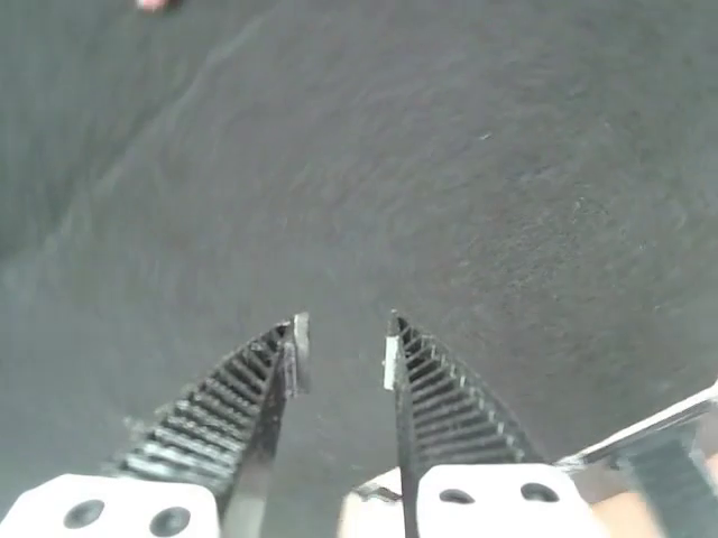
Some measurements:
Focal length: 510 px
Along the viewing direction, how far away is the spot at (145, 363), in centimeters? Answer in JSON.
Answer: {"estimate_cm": 22.8}
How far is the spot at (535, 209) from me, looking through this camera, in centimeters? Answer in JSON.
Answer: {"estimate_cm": 19.2}
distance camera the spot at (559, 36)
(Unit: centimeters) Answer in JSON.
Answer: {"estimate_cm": 16.2}
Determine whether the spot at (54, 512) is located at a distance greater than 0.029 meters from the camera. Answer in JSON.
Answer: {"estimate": true}
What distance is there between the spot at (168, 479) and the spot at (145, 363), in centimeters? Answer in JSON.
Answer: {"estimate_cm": 16.3}
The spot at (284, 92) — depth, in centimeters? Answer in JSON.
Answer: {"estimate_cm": 17.0}
